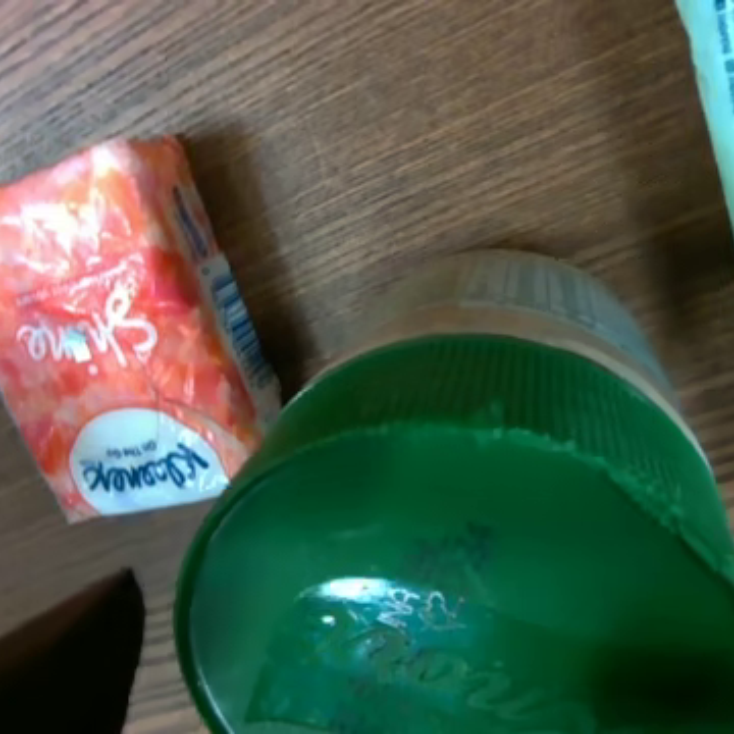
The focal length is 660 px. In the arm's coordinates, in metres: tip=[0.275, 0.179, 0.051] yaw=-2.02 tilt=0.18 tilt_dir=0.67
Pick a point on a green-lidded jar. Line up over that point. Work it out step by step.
Green-lidded jar: pixel (467, 551)
Spot straight below the gripper: (420, 607)
Gap right in the image ~ 0.009 m
Gap up in the image ~ 0.025 m
Image right, in the arm's axes = (cos(yaw), sin(yaw)) = (cos(-2.02), sin(-2.02)) = (-0.434, -0.901)
Image up, in the arm's axes = (-sin(yaw), cos(yaw)) = (0.901, -0.434)
Move = gap right * image right + gap up * image up = 0.009 * (-0.434, -0.901) + 0.025 * (0.901, -0.434) = (0.019, -0.019) m
Goal = tip + move = (0.275, 0.179) + (0.019, -0.019) = (0.294, 0.160) m
Length of the move = sqrt(0.019**2 + (-0.019)**2) = 0.027 m
Lined up before moving (within 0.02 m)? 0.027 >= 0.02, so no
